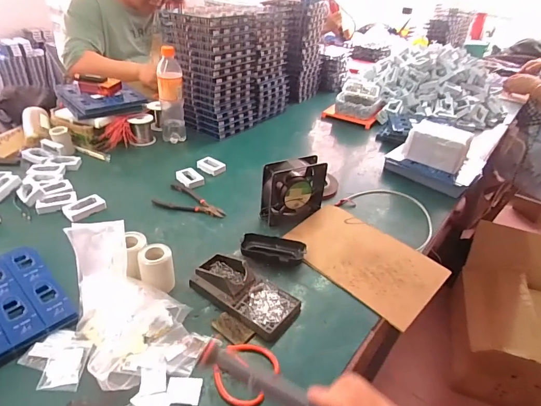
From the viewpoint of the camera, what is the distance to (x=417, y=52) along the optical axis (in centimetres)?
128.4

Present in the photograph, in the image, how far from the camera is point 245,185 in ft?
2.80

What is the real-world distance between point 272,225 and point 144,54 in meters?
1.09

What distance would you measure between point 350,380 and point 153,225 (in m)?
0.49

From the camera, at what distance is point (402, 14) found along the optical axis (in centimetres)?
243.2

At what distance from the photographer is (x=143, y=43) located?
56.03 inches

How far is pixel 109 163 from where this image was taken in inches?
34.63

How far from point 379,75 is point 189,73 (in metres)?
0.76

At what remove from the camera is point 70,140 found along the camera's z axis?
88.7 cm

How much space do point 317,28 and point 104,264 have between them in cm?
108.4

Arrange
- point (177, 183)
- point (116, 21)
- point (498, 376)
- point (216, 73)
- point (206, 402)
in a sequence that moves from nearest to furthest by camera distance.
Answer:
point (206, 402)
point (177, 183)
point (216, 73)
point (498, 376)
point (116, 21)

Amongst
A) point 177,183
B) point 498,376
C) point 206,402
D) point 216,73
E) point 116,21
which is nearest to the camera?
point 206,402

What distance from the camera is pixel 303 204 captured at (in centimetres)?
72.8

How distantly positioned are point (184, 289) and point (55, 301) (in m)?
0.18

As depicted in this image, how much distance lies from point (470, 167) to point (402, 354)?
0.76 meters

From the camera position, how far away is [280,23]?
1.09m

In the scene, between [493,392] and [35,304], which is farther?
[493,392]

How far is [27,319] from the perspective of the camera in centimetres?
49.0

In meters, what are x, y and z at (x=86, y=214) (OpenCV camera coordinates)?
(-0.355, 0.023, 0.707)

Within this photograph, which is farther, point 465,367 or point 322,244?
point 465,367

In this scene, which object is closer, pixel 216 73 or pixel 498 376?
pixel 216 73

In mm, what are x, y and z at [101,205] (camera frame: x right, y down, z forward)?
(-333, 5, 722)

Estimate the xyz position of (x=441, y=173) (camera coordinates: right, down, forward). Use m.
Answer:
(0.407, -0.071, 0.872)
